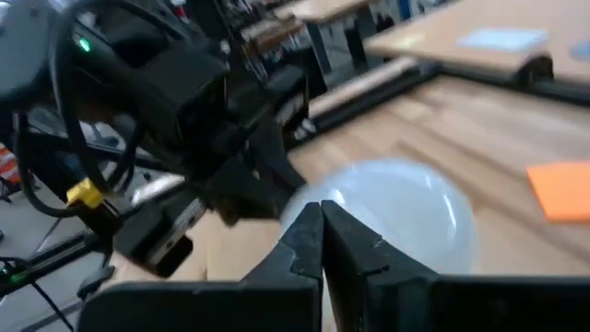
In this photo, of the point at (461, 60) and the point at (353, 222), the more distant one is the point at (461, 60).
The point at (455, 71) and the point at (510, 32) differ in depth, and the closer of them is the point at (455, 71).
The distance separating the point at (432, 199) and the point at (455, 71) is roughly 21 inches.
The estimated depth of the point at (432, 199) from the camera is 6 inches.
In camera coordinates, the point at (234, 273) has a depth of 15 inches.
The distance between the lens and the point at (417, 136) is 19 inches.
Between the point at (510, 32) and the point at (353, 222), the distance is 32 inches.
